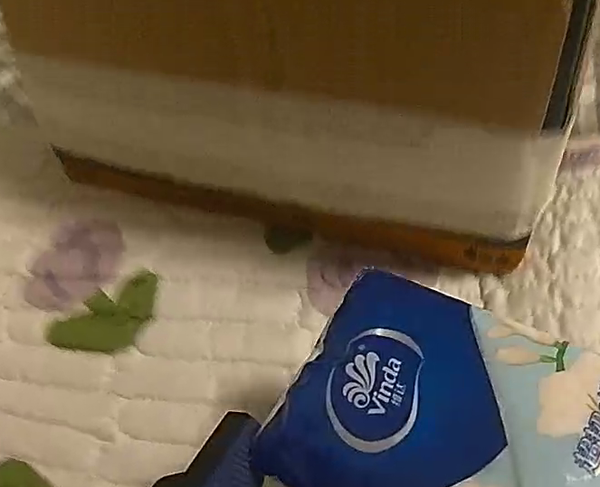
depth of the spot at (561, 359)
Report lengths in cm. Round it. Digits only.
9
i need the depth for the spot at (176, 98)
Report lengths in cm. Round it. Digits only.
17
Could you figure out which of the spot at (378, 66) and the spot at (23, 369) is farther away?
spot at (23, 369)
Who's closer to the camera, the spot at (181, 135) or the spot at (138, 176)?
spot at (181, 135)
depth from camera for the spot at (457, 41)
Report lengths in cm. Round it. Digits only.
12
